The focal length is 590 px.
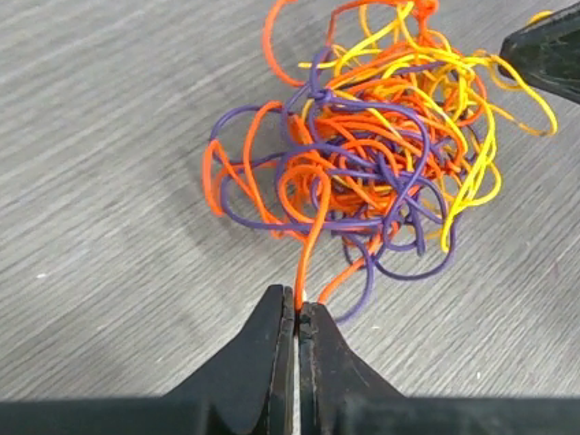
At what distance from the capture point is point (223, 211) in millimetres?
232

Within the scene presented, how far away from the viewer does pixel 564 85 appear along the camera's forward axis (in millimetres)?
212

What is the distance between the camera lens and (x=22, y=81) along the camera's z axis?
0.211 m

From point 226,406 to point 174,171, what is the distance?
0.159 m

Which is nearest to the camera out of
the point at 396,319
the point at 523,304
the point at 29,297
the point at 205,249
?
the point at 29,297

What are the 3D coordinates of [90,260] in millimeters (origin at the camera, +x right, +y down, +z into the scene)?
(-69, 15, 207)

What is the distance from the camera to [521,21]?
0.339 m

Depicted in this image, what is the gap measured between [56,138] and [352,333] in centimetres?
13.6

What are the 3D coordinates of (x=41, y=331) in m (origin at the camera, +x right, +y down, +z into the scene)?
(-0.081, 0.038, 0.195)

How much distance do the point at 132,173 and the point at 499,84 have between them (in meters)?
0.198

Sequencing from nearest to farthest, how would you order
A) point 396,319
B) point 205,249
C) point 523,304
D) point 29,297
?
point 29,297 < point 205,249 < point 396,319 < point 523,304

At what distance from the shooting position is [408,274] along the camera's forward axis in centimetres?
26.4

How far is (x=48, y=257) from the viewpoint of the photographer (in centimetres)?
20.1

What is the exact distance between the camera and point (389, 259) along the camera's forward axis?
0.261m

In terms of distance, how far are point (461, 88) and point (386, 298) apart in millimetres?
93

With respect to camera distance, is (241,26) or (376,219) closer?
(376,219)

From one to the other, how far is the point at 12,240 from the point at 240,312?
0.083 meters

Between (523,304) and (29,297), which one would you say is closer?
(29,297)

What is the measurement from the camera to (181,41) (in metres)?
0.241

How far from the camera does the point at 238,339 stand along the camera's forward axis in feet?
0.360

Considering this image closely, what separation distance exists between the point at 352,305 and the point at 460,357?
6.1cm

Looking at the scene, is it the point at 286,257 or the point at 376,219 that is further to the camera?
the point at 286,257

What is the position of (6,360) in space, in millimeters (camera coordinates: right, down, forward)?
(-90, 46, 188)
